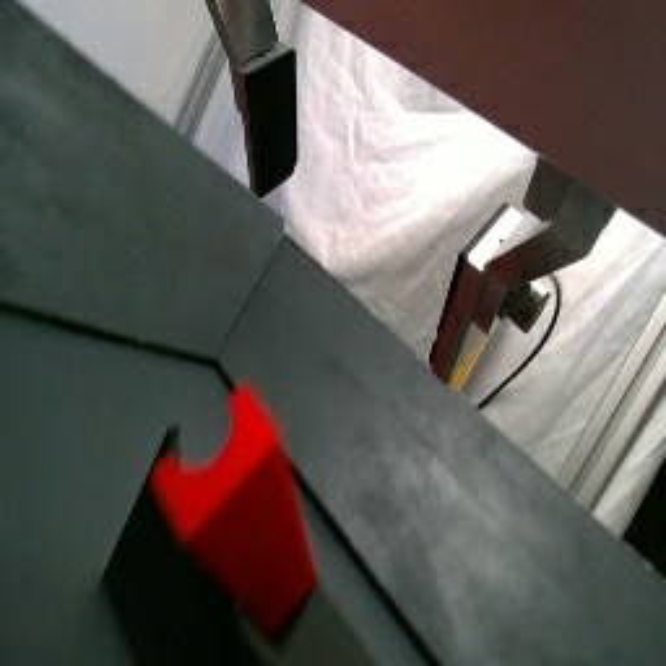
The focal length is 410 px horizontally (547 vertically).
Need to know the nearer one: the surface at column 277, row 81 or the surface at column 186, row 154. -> the surface at column 277, row 81
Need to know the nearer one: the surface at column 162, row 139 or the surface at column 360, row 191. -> the surface at column 162, row 139
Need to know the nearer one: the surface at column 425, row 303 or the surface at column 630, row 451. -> the surface at column 630, row 451
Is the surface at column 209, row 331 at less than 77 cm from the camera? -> yes
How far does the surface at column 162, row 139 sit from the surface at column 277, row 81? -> 41.5 cm
